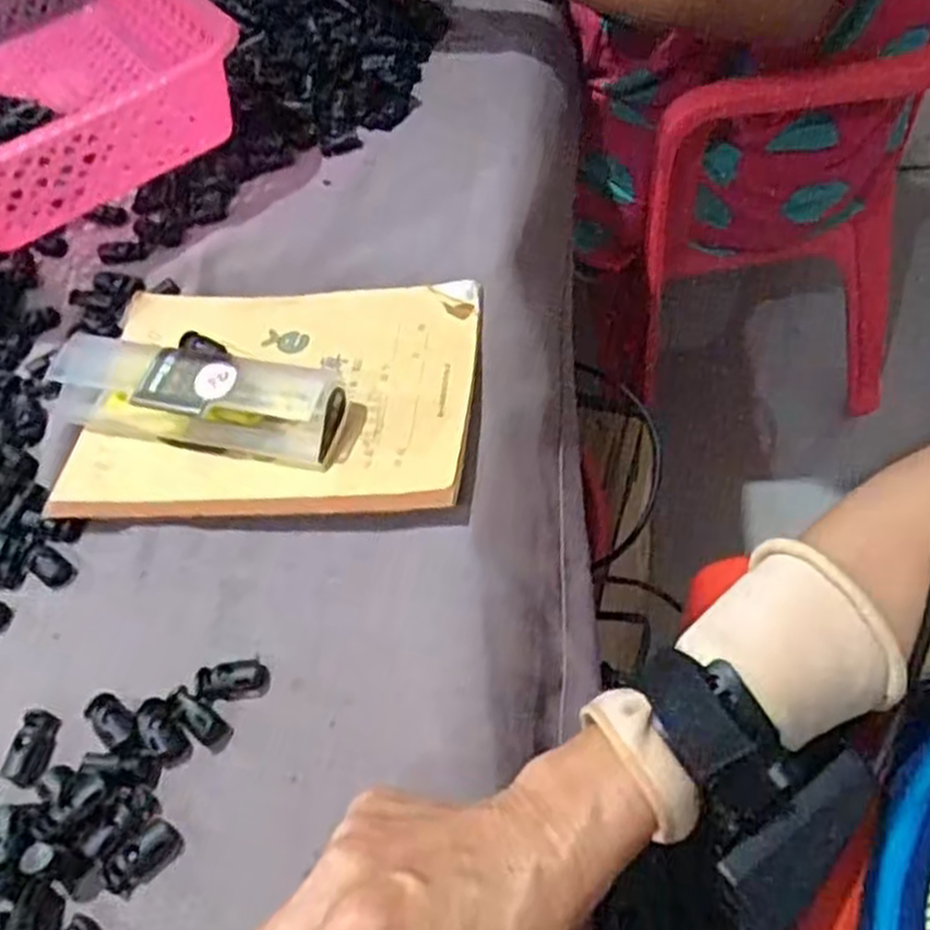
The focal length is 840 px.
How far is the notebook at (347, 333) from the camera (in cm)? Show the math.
Endpoints: (77, 434), (472, 415)
Physical size ≈ 21.1 cm
Apparent size = √((472 - 77)² + (434 - 415)²) = 395 px
Distance from the camera = focal length × physical size / apparent size = 840 × 21.1 / 395 = 44.9 cm
